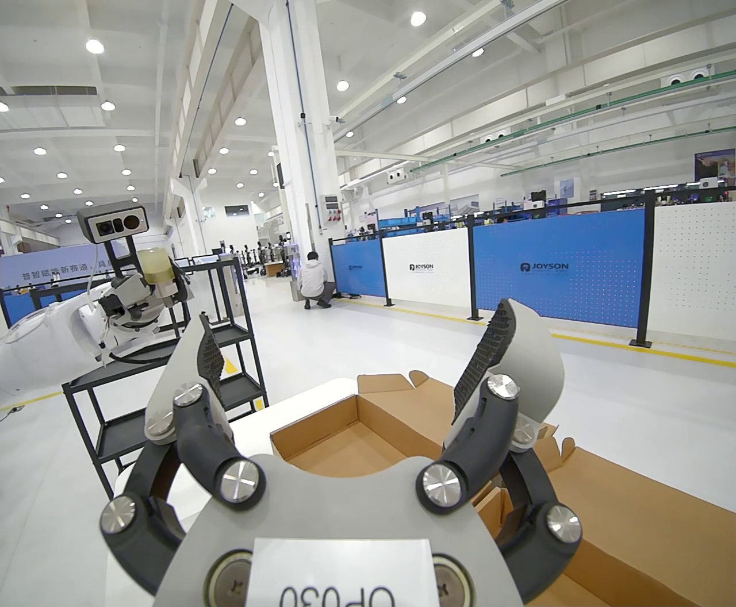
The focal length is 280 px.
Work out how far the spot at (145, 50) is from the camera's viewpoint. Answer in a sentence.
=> From where the picture was taken, the spot at (145, 50) is about 3.24 m away.
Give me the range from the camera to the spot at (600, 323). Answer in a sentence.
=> Relative to the camera, the spot at (600, 323) sits at a depth of 2.27 m.
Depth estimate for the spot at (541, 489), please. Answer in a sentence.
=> In camera coordinates, the spot at (541, 489) has a depth of 0.07 m.
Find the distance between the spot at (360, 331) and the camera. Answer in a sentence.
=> From where the picture was taken, the spot at (360, 331) is about 3.19 m away.
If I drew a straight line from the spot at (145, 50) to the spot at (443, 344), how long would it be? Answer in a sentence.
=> The spot at (145, 50) and the spot at (443, 344) sit about 4.90 m from each other.
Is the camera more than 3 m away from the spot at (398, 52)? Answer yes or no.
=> yes
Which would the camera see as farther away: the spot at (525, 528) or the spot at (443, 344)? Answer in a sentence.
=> As for the spot at (525, 528) and the spot at (443, 344), the farther away is the spot at (443, 344).
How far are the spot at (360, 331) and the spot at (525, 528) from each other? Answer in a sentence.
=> The estimated distance from the spot at (525, 528) to the spot at (360, 331) is 3.15 m.
